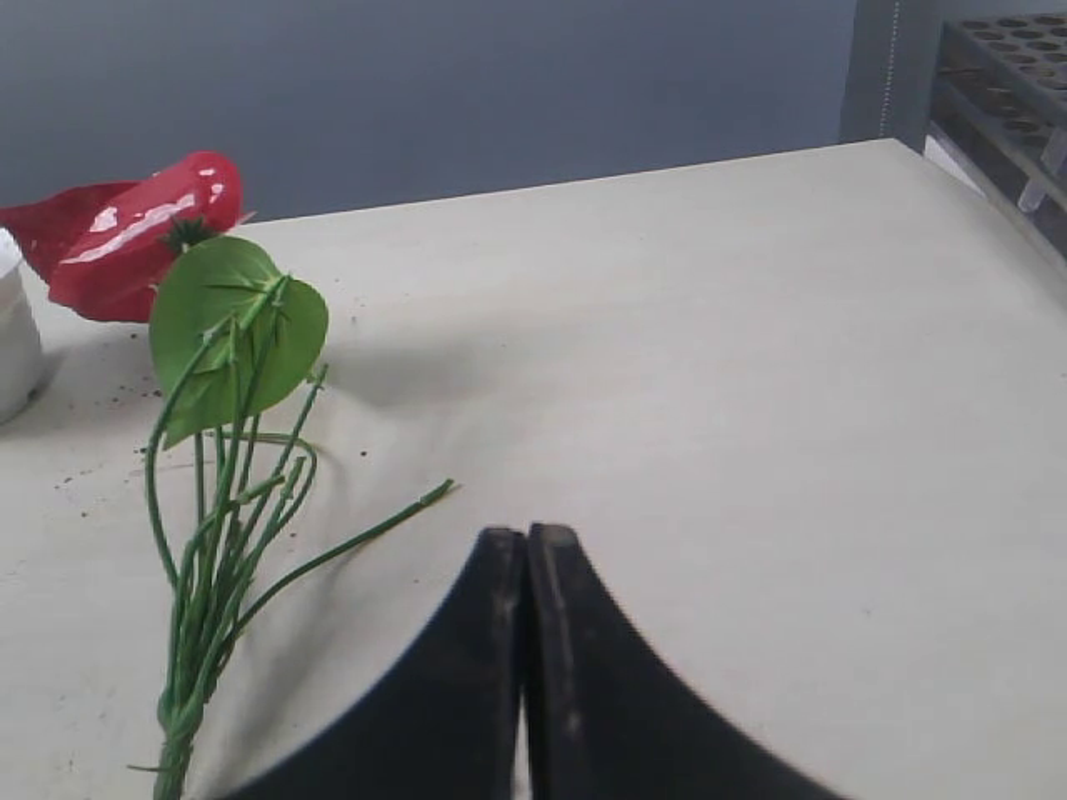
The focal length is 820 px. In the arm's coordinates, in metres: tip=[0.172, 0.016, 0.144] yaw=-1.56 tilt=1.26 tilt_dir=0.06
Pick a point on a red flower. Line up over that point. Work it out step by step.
Red flower: pixel (142, 232)
Spot straight below the gripper: below the picture
Error right in the picture ≈ -0.194 m
Error up in the picture ≈ 0.273 m
Picture right, in the arm's axes = (cos(yaw), sin(yaw)) = (cos(-1.56), sin(-1.56)) = (0.011, -1.000)
Picture up, in the arm's axes = (-sin(yaw), cos(yaw)) = (1.000, 0.011)
Move = error right × picture right + error up × picture up = -0.194 × (0.011, -1.000) + 0.273 × (1.000, 0.011) = (0.271, 0.197) m
Target = tip + move = (0.172, 0.016) + (0.271, 0.197) = (0.443, 0.213) m
Length of the move = √(0.271² + 0.197²) = 0.335 m
Lined up already (within 0.02 m)? 0.335 ≥ 0.02, so no
